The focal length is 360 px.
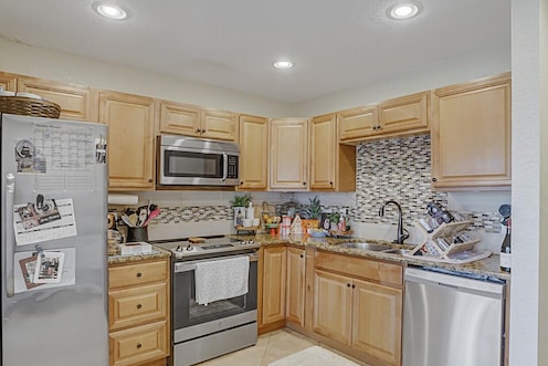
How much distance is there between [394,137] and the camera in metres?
3.13

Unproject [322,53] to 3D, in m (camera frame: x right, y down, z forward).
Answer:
(0.39, -1.02, 2.83)

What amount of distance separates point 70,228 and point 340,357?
2173mm

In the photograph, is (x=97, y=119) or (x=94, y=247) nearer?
(x=94, y=247)

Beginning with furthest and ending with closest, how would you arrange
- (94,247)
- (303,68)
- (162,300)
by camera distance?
(303,68)
(162,300)
(94,247)

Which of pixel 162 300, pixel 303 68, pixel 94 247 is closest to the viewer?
pixel 94 247

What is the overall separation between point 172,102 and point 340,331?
2403 millimetres

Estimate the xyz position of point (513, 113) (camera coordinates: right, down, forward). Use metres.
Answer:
(1.24, -0.36, 1.77)

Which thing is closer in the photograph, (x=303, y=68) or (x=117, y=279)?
(x=117, y=279)

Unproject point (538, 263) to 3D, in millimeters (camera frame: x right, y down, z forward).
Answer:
(1293, 394, 1644)

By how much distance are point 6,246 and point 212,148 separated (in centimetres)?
171

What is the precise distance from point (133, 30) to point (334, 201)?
2446 millimetres

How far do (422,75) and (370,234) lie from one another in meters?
1.55

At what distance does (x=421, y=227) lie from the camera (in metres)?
2.45

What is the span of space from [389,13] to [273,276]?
2.33m

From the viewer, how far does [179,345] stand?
2.69 meters

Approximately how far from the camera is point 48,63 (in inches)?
114

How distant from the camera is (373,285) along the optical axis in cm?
261

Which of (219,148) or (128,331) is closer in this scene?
(128,331)

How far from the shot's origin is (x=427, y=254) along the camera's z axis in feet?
7.87

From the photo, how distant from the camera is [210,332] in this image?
2.84m

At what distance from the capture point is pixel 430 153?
9.52ft

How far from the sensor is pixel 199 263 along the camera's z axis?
109 inches
